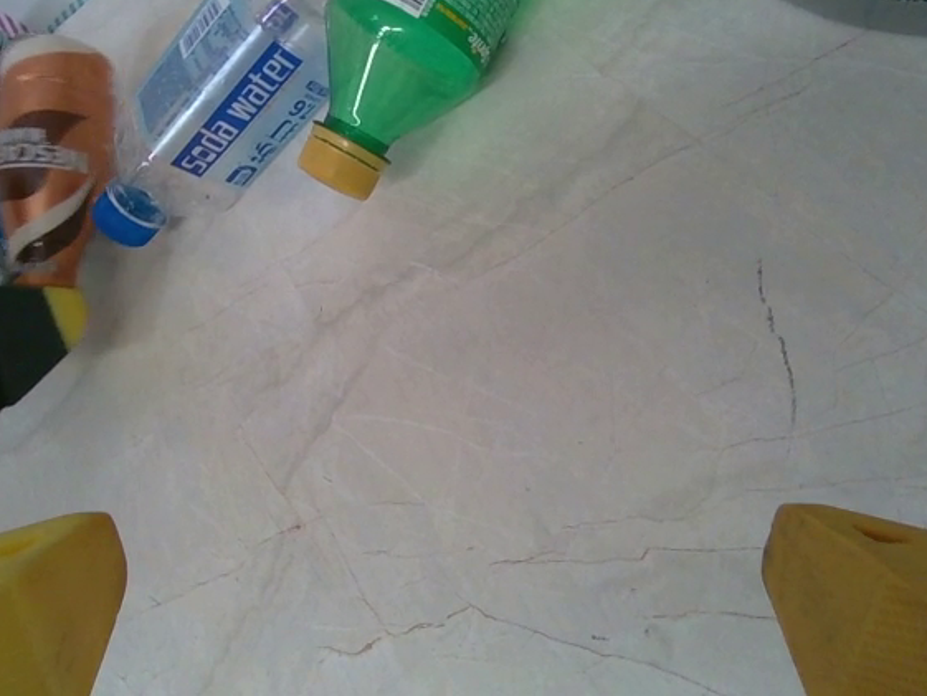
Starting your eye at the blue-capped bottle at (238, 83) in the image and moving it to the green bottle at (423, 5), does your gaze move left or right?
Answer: right
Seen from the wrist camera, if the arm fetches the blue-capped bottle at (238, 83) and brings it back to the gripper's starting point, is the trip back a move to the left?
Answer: no
